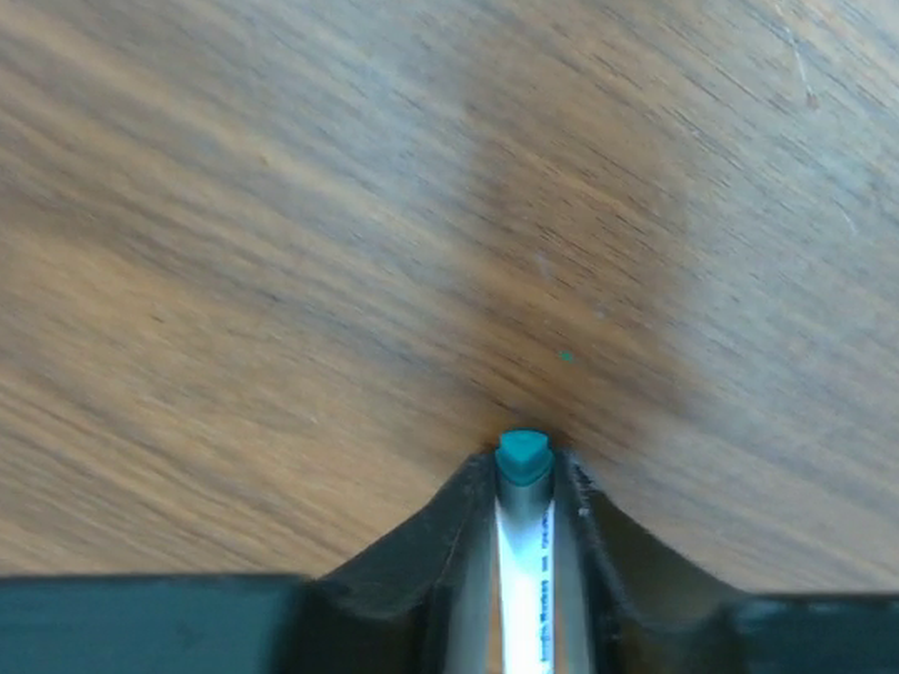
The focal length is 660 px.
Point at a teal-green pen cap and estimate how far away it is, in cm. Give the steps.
Position in the image: (524, 456)
Edge pixels: (524, 429), (524, 486)
Size in pixels = 486 - 429 = 57 px
Physical size: about 1.2 cm
Depth = focal length * physical size / size in pixels = 660 * 1.2 / 57 = 13.9 cm
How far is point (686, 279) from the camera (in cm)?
12.4
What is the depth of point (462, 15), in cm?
10.4
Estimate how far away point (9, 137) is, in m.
0.121
